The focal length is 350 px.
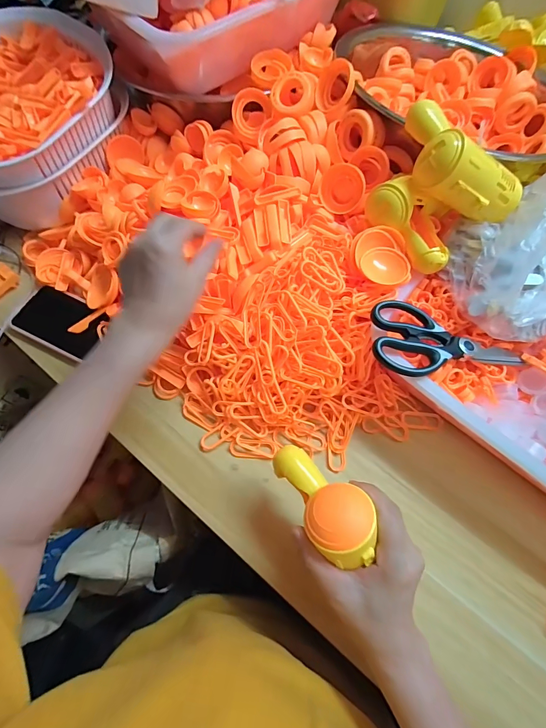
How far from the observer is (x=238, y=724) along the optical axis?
201 millimetres

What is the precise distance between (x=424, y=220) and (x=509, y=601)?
1.395 feet

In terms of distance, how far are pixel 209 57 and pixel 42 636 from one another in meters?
0.833

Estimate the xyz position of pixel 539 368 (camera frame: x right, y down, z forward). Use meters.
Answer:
(0.296, 0.005, 0.383)

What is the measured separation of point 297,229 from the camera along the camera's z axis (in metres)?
0.438

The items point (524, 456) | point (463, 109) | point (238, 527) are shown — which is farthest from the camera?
point (463, 109)

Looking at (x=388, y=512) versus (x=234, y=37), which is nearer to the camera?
(x=388, y=512)

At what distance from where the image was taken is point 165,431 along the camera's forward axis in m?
0.426

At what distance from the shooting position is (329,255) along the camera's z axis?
15.75 inches

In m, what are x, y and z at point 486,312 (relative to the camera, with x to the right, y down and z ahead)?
(0.231, -0.055, 0.373)

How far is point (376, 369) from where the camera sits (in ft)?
1.432

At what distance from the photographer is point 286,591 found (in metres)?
0.358

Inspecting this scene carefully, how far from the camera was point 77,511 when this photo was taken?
0.693 m

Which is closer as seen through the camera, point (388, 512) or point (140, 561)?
point (388, 512)

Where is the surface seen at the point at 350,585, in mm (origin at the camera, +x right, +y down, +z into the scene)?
(60, 172, 269)

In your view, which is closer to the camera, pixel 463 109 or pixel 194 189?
pixel 194 189

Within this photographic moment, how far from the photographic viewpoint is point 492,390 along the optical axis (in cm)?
38.3

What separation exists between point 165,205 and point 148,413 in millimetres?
268

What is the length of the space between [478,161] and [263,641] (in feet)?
1.659

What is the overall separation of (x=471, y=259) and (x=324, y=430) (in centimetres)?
25.8

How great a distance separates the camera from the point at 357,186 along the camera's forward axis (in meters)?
0.438

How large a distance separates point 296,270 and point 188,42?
0.330 metres

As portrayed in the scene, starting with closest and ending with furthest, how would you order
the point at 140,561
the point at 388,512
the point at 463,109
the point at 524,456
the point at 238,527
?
the point at 388,512, the point at 524,456, the point at 238,527, the point at 140,561, the point at 463,109
